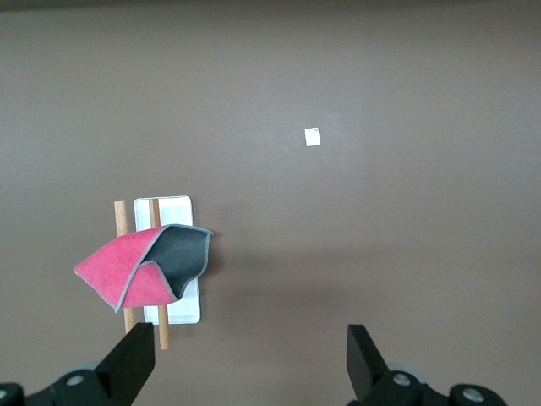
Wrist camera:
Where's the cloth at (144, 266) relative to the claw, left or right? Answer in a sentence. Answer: From the hand's current position, the cloth at (144, 266) is to the left.
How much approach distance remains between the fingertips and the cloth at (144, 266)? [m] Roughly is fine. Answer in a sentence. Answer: The forward distance from the fingertips along the tool axis to the cloth at (144, 266) is 0.31 m.
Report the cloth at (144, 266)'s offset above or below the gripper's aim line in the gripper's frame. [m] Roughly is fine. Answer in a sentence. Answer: The TCP, moving up or down in the gripper's own frame to center on the cloth at (144, 266), needs to go 0.05 m down.
